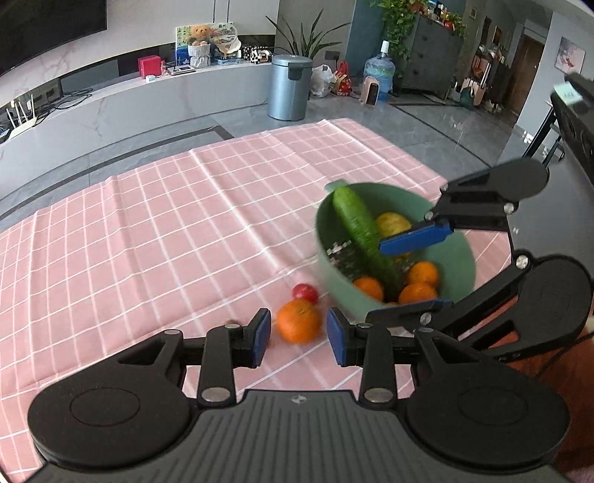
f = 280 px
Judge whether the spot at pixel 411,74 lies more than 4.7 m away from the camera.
No.

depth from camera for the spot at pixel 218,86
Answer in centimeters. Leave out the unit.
141.8

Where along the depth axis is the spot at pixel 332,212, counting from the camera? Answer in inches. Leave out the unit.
12.6

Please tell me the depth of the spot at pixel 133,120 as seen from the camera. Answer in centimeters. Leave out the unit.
124.1

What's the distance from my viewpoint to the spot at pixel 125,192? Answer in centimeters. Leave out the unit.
39.4

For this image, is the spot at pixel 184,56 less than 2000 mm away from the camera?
Yes.

